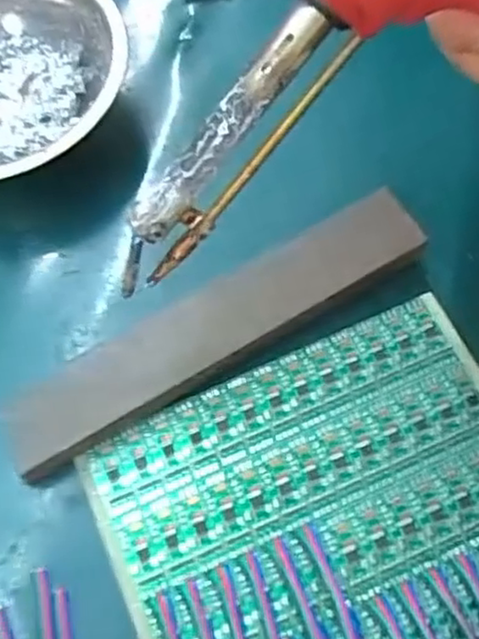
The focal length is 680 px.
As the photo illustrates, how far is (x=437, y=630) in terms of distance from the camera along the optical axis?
24.9 cm

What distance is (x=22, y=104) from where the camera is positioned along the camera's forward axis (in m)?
0.321

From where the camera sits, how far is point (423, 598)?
0.253 m

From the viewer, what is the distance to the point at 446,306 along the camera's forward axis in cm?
29.8

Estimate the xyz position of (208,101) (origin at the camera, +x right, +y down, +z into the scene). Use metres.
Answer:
(-0.016, -0.110, 0.340)

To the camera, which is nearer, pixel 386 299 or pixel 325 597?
pixel 325 597

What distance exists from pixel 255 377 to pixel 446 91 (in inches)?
6.44

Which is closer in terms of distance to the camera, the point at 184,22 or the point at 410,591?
the point at 410,591

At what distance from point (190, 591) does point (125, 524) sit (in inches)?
1.37

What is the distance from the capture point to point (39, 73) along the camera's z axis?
32.1cm

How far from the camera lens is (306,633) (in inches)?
9.76

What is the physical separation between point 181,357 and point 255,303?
38mm

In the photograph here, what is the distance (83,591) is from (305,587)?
0.083 metres

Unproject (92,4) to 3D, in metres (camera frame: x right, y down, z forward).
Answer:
(-0.070, -0.148, 0.312)

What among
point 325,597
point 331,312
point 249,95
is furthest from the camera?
point 331,312

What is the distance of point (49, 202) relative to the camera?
0.322 m

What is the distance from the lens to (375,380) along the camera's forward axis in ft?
0.928

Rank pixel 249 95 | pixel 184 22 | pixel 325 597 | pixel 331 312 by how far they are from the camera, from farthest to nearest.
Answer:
pixel 184 22 > pixel 331 312 > pixel 325 597 > pixel 249 95

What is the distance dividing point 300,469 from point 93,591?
0.091 metres

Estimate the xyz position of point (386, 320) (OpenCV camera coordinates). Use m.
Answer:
(0.062, 0.000, 0.292)

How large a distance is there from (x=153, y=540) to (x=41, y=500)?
48mm

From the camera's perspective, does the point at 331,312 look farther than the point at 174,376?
Yes

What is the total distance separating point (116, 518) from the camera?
0.263m
